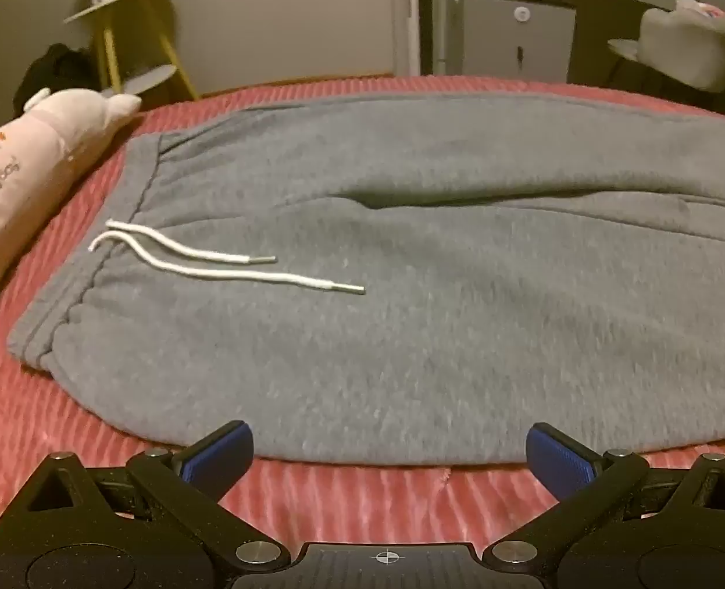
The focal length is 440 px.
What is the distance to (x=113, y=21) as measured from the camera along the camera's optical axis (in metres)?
1.406

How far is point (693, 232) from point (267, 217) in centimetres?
38.8

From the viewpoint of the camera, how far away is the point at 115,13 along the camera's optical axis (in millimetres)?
1368

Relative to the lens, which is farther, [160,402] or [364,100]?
[364,100]

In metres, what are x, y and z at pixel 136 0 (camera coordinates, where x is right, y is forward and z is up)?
(-0.973, 1.344, 1.258)

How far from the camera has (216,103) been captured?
566 mm

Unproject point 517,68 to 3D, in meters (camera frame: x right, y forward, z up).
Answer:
(0.527, 1.306, 0.802)

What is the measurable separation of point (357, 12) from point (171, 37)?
32.64 inches

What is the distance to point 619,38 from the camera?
1.201m

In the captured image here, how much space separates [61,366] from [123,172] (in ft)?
0.895

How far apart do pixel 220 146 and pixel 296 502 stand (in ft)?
1.350

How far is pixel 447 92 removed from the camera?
20.00 inches

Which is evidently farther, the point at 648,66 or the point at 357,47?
the point at 357,47

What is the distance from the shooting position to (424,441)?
0.223m

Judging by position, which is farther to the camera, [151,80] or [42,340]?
[151,80]

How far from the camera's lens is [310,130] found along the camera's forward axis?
18.59 inches

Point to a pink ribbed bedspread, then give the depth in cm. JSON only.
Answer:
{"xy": [356, 495], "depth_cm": 21.1}

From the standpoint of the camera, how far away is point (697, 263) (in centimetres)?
29.6
